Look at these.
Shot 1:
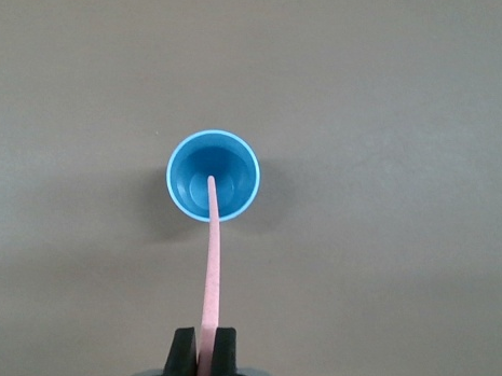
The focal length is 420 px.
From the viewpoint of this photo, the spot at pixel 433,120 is 487 millimetres away.
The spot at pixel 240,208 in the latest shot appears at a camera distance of 358 millimetres.
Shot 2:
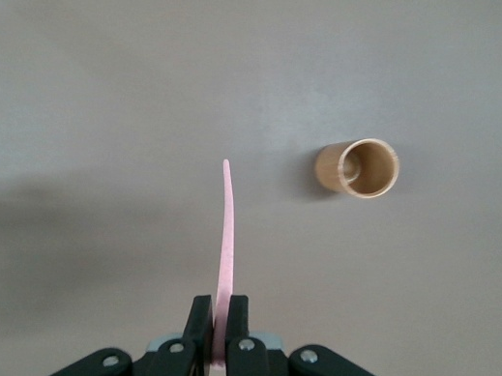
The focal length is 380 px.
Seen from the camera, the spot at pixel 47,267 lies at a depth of 606 millimetres.
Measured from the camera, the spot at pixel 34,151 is 586 millimetres away.
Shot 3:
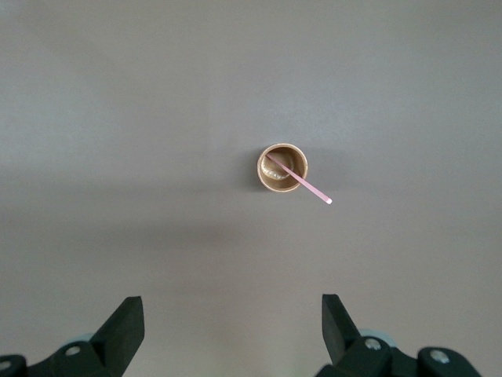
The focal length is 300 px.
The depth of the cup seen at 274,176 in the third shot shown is 598 millimetres.
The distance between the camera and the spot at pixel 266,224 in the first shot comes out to 456 millimetres.
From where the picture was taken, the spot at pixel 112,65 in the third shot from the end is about 455 millimetres away.
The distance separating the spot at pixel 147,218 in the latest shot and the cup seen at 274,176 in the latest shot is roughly 283 millimetres.
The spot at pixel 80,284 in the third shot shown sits 668 millimetres from the camera.
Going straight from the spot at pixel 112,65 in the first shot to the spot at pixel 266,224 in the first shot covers 242 millimetres.
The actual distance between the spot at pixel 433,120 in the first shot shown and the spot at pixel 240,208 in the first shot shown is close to 270 millimetres.
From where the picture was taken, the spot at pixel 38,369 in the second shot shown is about 622 millimetres away.
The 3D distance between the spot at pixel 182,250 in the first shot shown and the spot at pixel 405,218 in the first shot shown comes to 249 millimetres.
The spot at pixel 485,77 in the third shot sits 582 millimetres from the camera.
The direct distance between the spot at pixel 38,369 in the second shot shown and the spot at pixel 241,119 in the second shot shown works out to 536 millimetres.
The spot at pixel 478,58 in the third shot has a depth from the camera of 577 millimetres.
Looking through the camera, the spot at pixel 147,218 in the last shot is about 641 millimetres away.
